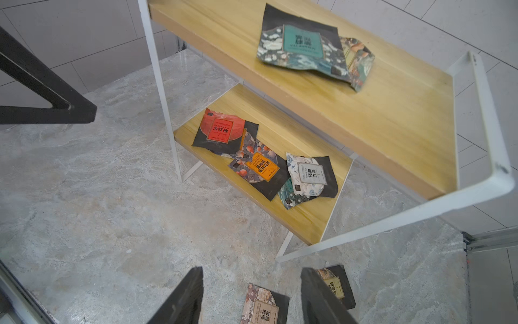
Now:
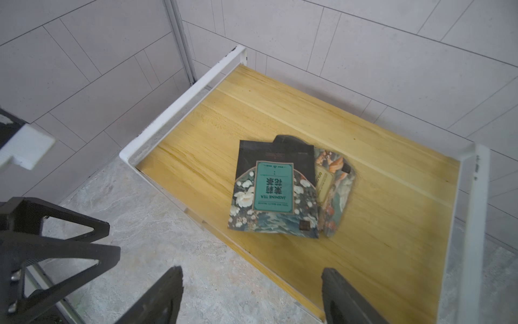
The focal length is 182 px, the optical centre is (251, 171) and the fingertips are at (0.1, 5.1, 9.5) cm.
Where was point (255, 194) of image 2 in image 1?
[284, 43]
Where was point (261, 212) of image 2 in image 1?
[292, 53]
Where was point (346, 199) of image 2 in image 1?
[369, 69]
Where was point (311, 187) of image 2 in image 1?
[338, 50]
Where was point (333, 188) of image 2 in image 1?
[357, 59]
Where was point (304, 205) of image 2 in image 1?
[334, 59]
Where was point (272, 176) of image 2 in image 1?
[300, 34]
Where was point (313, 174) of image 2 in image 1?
[339, 44]
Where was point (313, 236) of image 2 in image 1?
[345, 81]
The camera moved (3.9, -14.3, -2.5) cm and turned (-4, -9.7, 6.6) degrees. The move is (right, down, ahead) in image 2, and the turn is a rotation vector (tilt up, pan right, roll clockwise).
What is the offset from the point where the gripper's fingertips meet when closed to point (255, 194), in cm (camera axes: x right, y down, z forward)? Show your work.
Same point in image 1: (284, 43)
Lens distortion: small
Corrected for the turn = (284, 43) rotated by (4, 9.7, -6.6) degrees = (302, 12)
Shift in y = 12 − 194 = -182 px
Pixels from centre = 12 − 171 = -159 px
Depth = (focal length × move down − pixels from centre × move ahead) / shift = (182 × (-14.3) − (-159) × (-2.5)) / (-182) = (-2602.6 − 397.5) / (-182) = -3000.1 / (-182) = 16.5 cm
Right of the camera = (x − centre x) × depth / focal length = (255 − 251) × 16.5 / 182 = 0.4 cm
Down from the camera = (y − centre y) × depth / focal length = (194 − 171) × 16.5 / 182 = 2.1 cm
From the fingertips = (right, down, depth) − fingertips = (0.4, 2.1, 16.5) − (0.1, 5.1, 9.5) = (0.3, -3.0, 7.0) cm
Would the fingertips close on that exact spot? no
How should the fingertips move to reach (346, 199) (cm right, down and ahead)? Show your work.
Same point in image 1: (369, 69)
Lens distortion: small
Corrected for the turn = (369, 69) rotated by (4, 9.7, -6.6) degrees = (410, 18)
Shift in y = 18 − 199 = -181 px
Pixels from centre = 18 − 171 = -153 px
Depth = (focal length × move down − pixels from centre × move ahead) / shift = (182 × (-14.3) − (-153) × (-2.5)) / (-181) = (-2602.6 − 382.5) / (-181) = -2985.1 / (-181) = 16.5 cm
Right of the camera ≈ 8.7 cm
Down from the camera ≈ 2.3 cm
From the fingertips = (right, down, depth) − fingertips = (8.7, 2.3, 16.5) − (0.1, 5.1, 9.5) = (8.6, -2.8, 7.0) cm
Would the fingertips close on that exact spot? no
